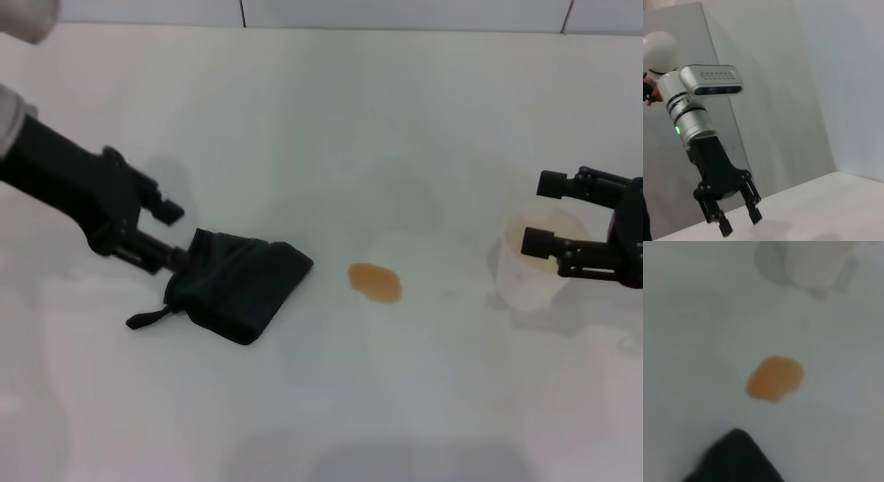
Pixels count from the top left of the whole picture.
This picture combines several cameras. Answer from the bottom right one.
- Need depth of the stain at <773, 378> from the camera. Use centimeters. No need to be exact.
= 37
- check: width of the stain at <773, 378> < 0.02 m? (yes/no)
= no
